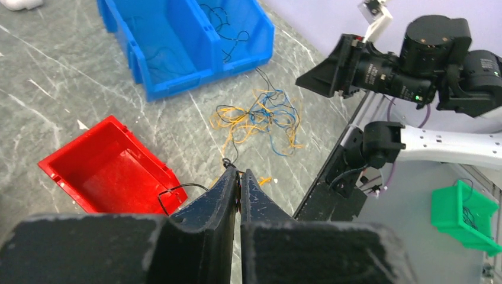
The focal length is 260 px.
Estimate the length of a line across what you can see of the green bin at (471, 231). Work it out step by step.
Actual size ~ 13.2 cm
Edge pixels: (456, 239), (483, 195)
Apparent size = sqrt((483 - 456)**2 + (239 - 195)**2) = 52 px
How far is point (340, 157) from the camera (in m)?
0.625
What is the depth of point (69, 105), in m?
0.462
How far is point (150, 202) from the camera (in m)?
0.448
